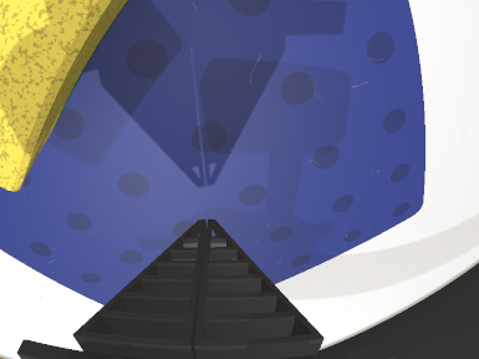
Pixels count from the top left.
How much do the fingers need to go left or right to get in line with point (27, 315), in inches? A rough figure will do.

Left: 7 in.

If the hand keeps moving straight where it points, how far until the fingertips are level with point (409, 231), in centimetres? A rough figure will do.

6 cm.

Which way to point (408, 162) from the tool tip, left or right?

Right.

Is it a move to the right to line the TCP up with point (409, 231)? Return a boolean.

True

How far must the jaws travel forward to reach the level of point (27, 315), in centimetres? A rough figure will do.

3 cm.

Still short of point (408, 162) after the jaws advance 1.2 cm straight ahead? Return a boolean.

True

